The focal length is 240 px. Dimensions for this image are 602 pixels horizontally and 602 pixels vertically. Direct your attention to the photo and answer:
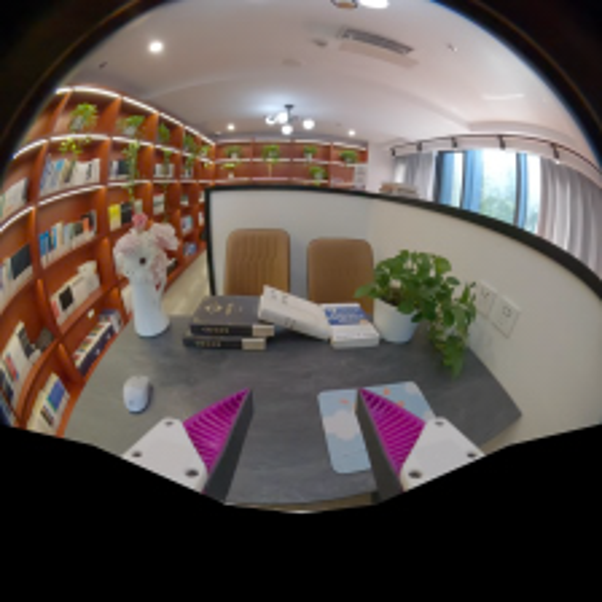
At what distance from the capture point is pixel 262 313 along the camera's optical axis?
0.610 metres

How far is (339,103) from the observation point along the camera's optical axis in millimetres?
2059

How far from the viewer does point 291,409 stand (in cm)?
45.2

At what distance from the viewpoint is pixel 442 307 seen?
551 mm

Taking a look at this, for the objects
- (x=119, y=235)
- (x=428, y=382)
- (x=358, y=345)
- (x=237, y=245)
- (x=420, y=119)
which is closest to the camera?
(x=428, y=382)

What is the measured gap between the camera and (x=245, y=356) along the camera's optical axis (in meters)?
0.597

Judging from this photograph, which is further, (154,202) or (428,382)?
(154,202)

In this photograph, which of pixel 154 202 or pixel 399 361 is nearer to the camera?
pixel 399 361

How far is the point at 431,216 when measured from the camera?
2.814ft

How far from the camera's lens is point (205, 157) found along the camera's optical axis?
11.308ft

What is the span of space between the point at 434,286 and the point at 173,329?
780 mm

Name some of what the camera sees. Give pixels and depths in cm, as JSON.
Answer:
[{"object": "blue-and-white box", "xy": [350, 321], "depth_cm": 72.0}, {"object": "white mouse", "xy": [135, 393], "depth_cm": 38.6}, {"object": "grey desk", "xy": [283, 377], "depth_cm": 53.6}, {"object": "potted plant", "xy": [425, 291], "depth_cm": 51.8}]

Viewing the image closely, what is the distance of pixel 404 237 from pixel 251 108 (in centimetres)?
286.8

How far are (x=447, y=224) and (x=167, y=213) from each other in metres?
3.138

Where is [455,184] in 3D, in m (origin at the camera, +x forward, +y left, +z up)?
(2.610, -2.298, 1.736)

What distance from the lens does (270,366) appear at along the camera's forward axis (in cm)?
56.7

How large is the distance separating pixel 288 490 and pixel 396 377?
38.2cm

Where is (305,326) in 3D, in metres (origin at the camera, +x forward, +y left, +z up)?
(0.645, -0.009, -0.072)
